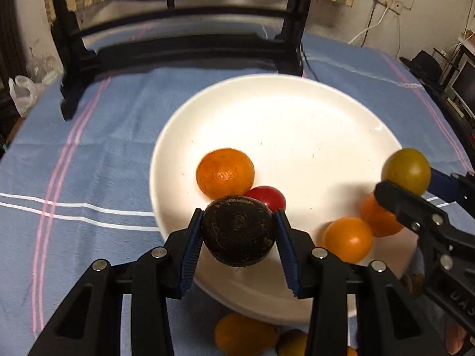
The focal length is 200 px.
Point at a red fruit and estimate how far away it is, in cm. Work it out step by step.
Location: (268, 197)
Edge pixels: (253, 187), (286, 207)
Size in pixels = √((286 - 253)² + (207 - 187)²) = 39 px
Physical size ≈ 2.7 cm
Depth = focal length · physical size / size in pixels = 200 · 2.7 / 39 = 13.8 cm
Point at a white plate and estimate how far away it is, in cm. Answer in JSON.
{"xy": [291, 119], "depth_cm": 22.6}
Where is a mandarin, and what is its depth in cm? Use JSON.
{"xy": [225, 173], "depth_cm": 14.0}
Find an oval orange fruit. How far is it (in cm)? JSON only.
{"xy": [243, 335], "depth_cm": 8.7}
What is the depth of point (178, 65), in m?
0.279
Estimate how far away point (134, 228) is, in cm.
14.7
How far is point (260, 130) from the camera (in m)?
0.212
